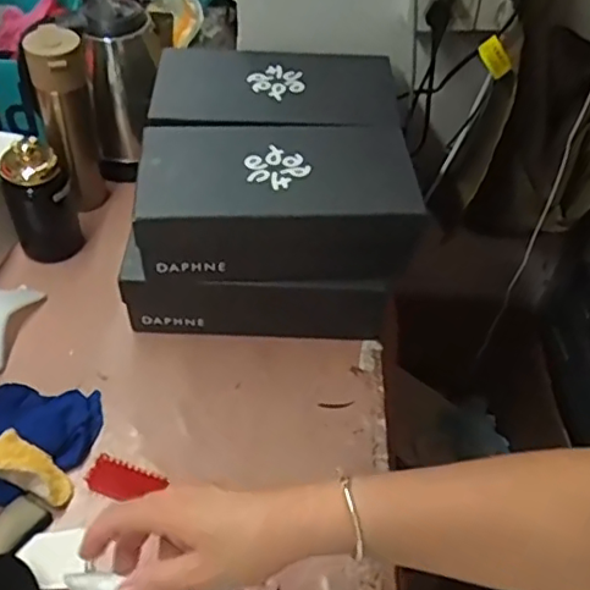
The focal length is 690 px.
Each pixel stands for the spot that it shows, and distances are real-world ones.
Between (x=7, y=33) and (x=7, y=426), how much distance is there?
2.300 ft

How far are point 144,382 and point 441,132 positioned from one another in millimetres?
600

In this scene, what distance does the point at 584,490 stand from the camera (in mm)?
379

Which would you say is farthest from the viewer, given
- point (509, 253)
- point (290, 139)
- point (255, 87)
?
point (509, 253)

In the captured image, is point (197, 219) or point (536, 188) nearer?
point (197, 219)

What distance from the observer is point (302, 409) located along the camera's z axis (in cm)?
76.4

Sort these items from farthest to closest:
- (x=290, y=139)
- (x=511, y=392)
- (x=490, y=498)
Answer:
(x=511, y=392), (x=290, y=139), (x=490, y=498)

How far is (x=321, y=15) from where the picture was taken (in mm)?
937

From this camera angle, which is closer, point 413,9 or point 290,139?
point 290,139

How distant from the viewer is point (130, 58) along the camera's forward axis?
0.902 metres

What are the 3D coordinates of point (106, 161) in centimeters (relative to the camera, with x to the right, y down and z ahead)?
(-26.3, -18.6, 96.4)

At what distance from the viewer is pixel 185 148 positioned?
2.458 feet

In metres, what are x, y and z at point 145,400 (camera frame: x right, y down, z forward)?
(-0.166, 0.117, 0.761)

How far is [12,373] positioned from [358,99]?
511 mm

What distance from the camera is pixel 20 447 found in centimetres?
67.0

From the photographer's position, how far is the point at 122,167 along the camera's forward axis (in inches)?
37.87

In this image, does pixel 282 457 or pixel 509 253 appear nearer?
pixel 282 457

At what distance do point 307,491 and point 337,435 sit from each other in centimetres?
36.1

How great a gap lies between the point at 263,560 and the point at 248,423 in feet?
1.222

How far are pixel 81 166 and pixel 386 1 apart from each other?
44.1cm

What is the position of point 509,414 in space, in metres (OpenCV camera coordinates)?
(0.410, 0.229, 1.304)

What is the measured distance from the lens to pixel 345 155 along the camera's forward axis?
0.773 metres

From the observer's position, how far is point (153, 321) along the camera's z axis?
31.52 inches
